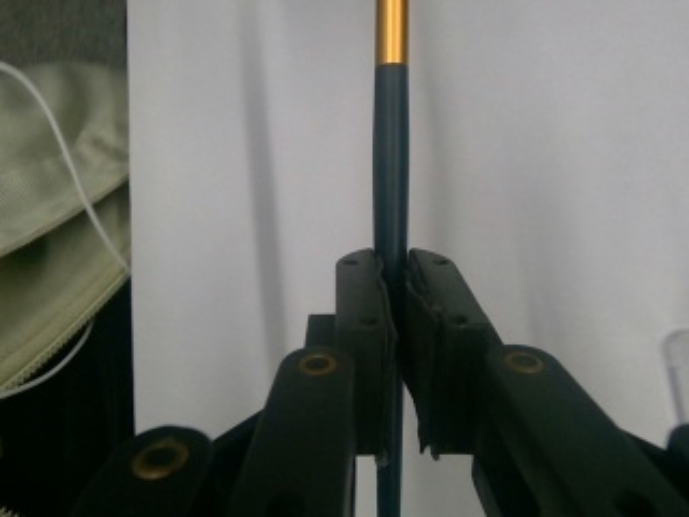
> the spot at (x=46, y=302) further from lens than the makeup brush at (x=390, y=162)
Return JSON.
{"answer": true}
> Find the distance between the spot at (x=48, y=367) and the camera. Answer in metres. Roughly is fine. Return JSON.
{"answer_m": 0.19}
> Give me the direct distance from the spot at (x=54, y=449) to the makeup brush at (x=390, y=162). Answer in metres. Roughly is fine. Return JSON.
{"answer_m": 0.19}
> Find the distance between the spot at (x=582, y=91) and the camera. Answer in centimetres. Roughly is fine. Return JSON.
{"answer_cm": 19}
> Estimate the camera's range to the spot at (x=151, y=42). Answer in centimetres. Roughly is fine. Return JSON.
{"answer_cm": 19}
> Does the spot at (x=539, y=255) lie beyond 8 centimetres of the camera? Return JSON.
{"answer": true}
